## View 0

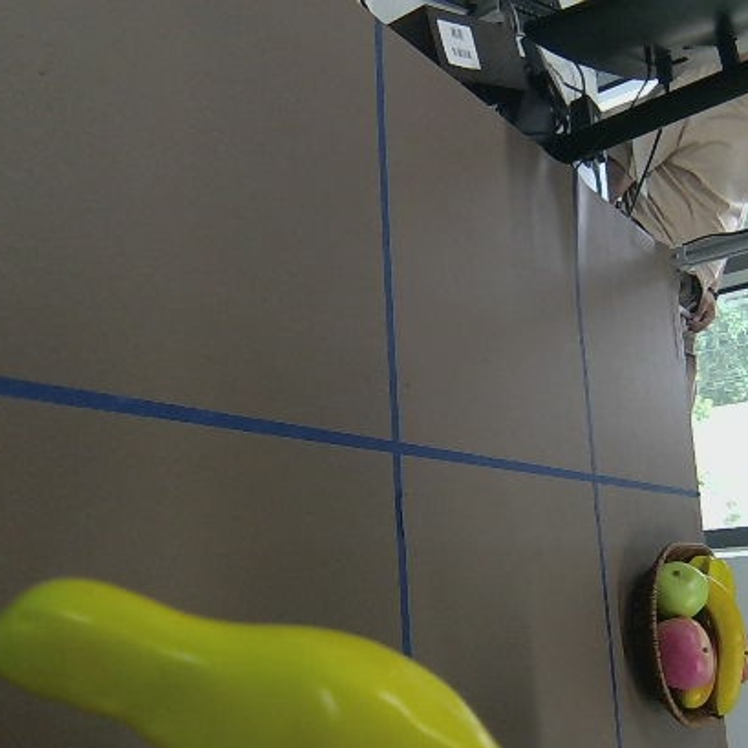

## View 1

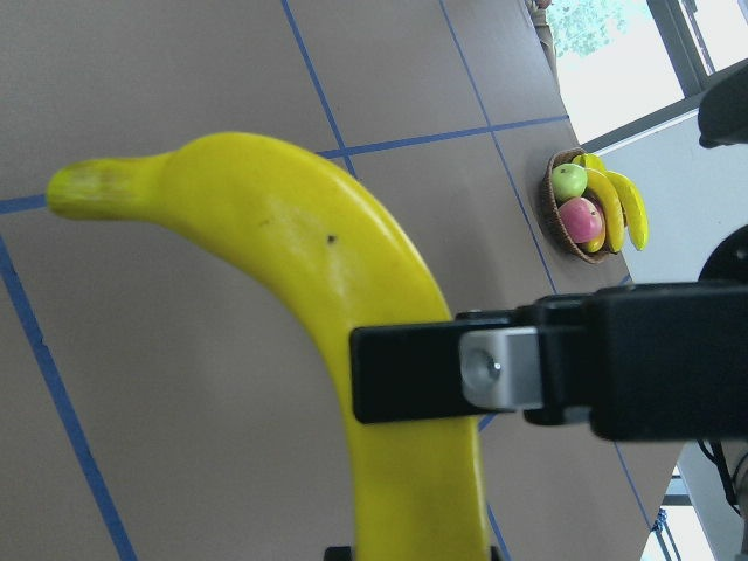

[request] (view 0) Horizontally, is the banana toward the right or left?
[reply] Right.
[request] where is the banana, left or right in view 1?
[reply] Left.
